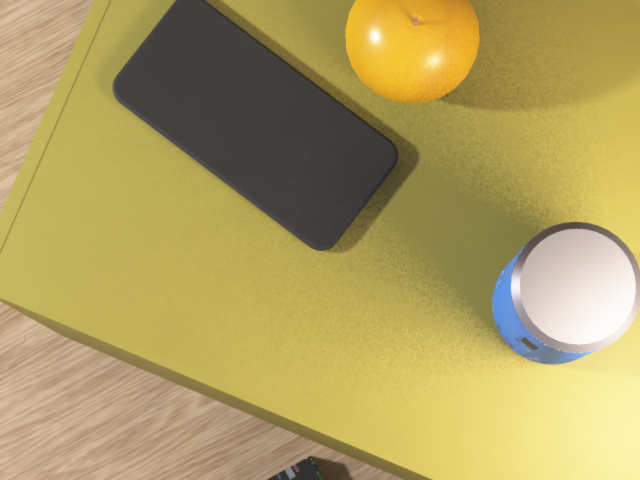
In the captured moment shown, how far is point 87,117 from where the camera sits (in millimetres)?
1205

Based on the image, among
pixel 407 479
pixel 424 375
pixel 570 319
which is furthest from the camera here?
pixel 407 479

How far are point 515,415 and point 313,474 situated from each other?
399 mm

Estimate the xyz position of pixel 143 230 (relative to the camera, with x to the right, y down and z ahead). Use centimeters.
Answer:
(-9.8, -0.5, 119.9)

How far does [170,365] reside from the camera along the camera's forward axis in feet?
3.906

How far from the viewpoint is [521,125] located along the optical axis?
1.206 meters

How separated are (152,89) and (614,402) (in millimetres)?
310

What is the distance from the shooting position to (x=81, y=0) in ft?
5.351

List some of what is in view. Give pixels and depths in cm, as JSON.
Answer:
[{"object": "phone", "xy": [255, 122], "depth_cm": 119.7}]

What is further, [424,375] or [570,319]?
[424,375]

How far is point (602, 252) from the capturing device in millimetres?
1075

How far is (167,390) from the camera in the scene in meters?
1.599

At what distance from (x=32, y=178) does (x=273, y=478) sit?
17.15 inches

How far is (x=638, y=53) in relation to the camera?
1.210 metres

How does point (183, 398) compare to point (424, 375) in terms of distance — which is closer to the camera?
point (424, 375)

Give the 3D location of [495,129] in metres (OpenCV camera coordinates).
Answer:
(0.098, -0.062, 1.205)

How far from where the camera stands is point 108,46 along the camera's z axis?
1.210 m

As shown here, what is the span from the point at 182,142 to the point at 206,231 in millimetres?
51
